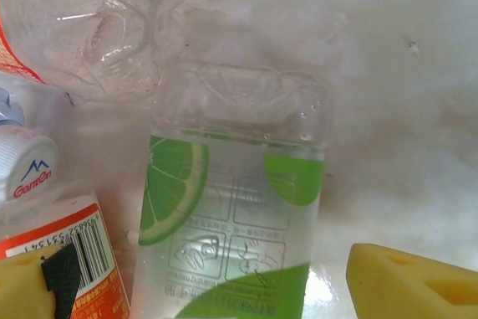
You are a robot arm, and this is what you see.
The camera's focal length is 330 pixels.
How far off is the green-lime bottle seen at column 227, row 208 from the fingertips in each gripper direction? Measure in cm.
right: 0.4, up: 1.5 and forward: 0.5
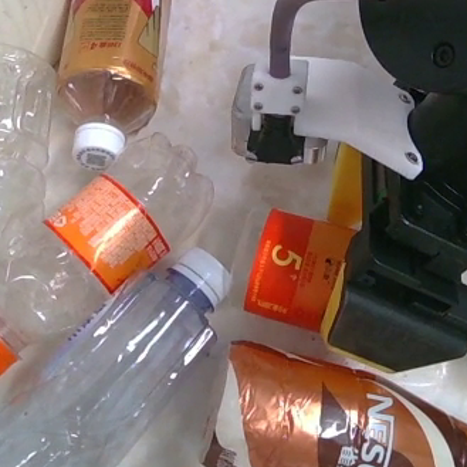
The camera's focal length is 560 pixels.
How far off is the brown coffee bottle seen at column 375, row 432 from the fingertips in each gripper direction? Measure in cm.
right: 5.0, down: 13.4 and forward: 8.8
